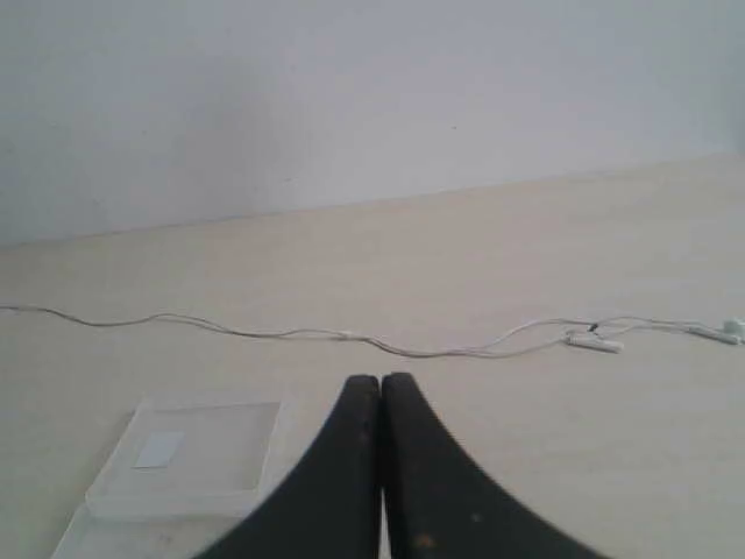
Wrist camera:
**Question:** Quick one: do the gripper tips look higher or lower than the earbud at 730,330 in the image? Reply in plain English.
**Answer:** In the image, the gripper tips appear lower than the earbud at 730,330.

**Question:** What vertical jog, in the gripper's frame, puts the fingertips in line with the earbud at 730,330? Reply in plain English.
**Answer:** The gripper's vertical error to the earbud at 730,330, expressed in its own frame, is 12.5 centimetres down.

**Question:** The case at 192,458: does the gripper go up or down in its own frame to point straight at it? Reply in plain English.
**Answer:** For pointing at the case at 192,458, the required vertical shift in gripper coordinates is down.

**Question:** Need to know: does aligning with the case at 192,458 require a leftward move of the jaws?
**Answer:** Yes

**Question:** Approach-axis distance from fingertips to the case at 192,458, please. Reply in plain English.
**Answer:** Ignoring sideways offset, the case at 192,458 is ahead of the fingertips along the tool axis by 21.6 centimetres.

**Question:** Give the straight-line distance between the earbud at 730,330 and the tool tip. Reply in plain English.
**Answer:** Straight-line range from the fingertips to the earbud at 730,330: 40.3 centimetres.

